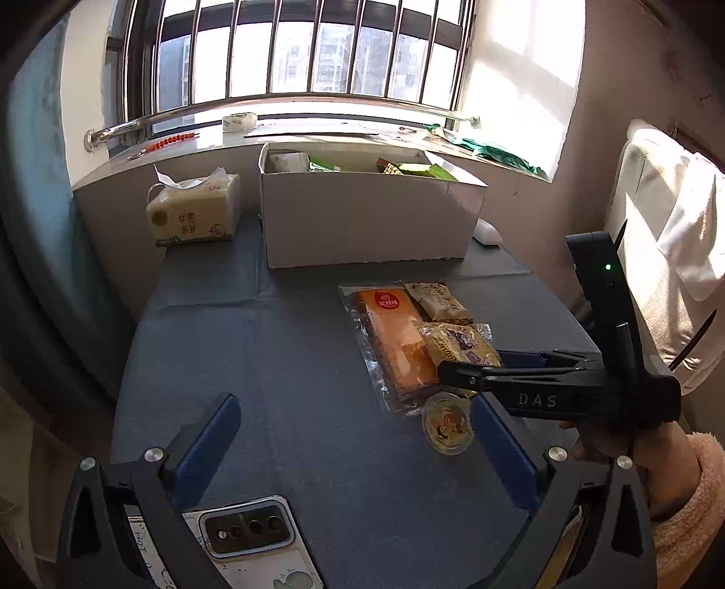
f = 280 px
hey which is further back, point column 249, row 223 or point column 402, row 505
Answer:
point column 249, row 223
From this vantage point, how far off is point column 283, row 299 (inches)? Round it.
Answer:
11
Relative to the camera, is point column 166, row 255 nearer than point column 166, row 444?
Answer:
no
Please determine how far apart point column 494, row 511 and point column 283, row 299 are. Answer in inches. Round it.
Answer:
11
closer one? point column 386, row 305 / point column 494, row 511
Answer:
point column 494, row 511
